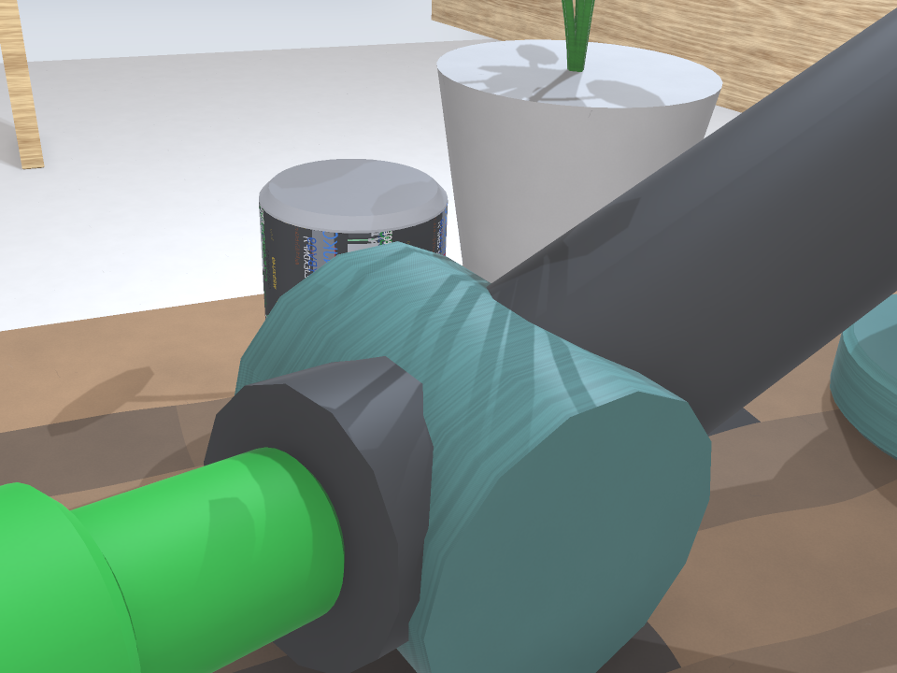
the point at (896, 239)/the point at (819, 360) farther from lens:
point at (819, 360)
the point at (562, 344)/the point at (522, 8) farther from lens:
point at (522, 8)
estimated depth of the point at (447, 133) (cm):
49
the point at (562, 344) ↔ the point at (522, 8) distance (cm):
476
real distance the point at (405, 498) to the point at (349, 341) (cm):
7
